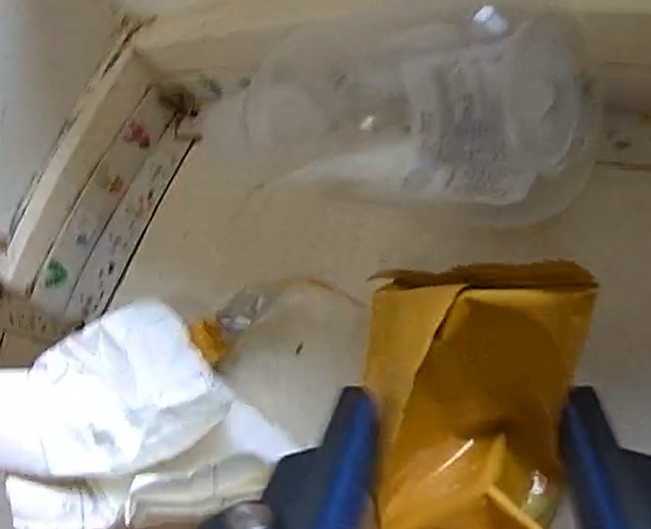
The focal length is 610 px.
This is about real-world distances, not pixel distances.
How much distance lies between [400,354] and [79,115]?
175 millimetres

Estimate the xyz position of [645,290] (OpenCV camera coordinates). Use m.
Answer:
(0.073, 0.007, 0.124)

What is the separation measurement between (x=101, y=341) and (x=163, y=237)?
64mm

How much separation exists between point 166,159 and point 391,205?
11.3 cm

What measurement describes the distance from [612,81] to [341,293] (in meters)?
0.093

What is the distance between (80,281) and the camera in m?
0.226

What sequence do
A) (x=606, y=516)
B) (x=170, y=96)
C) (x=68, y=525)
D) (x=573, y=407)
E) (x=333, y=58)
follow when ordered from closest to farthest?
(x=606, y=516) < (x=573, y=407) < (x=68, y=525) < (x=333, y=58) < (x=170, y=96)

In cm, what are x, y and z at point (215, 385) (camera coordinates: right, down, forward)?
(-2.9, 3.0, 15.1)

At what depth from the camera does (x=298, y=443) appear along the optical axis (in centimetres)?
15.8

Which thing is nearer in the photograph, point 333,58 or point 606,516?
point 606,516

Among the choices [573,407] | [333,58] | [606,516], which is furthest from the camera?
[333,58]

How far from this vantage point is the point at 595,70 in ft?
0.440

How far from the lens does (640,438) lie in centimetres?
11.2

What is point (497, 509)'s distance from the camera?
0.315 feet

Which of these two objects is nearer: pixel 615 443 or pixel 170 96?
pixel 615 443

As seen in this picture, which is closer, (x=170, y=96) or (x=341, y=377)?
(x=341, y=377)

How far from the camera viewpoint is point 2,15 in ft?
0.620

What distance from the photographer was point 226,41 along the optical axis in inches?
7.77

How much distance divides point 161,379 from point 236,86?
116 millimetres

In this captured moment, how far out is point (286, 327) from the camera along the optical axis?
176mm

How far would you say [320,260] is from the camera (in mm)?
179

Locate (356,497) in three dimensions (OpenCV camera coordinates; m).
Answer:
(0.004, 0.038, 0.095)
